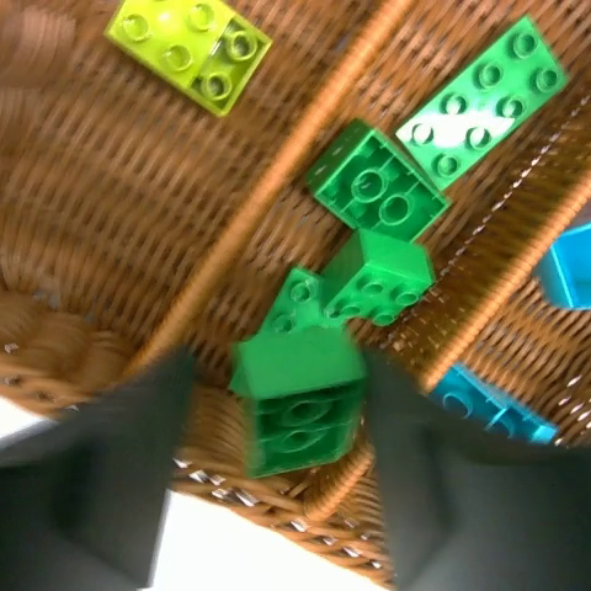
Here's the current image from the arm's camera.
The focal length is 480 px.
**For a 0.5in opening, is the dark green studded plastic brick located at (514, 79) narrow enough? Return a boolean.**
False

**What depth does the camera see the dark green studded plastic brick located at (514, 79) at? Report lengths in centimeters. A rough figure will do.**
It's roughly 19cm from the lens.

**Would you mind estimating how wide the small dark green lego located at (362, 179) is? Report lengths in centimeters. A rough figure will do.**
That'd be about 3cm.

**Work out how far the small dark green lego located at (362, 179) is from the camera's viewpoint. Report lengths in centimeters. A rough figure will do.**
Close to 19cm.

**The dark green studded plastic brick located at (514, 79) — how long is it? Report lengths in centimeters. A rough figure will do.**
Around 6cm, longest side.

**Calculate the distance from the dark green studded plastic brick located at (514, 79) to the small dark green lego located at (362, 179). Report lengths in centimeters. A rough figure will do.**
Approximately 7cm.

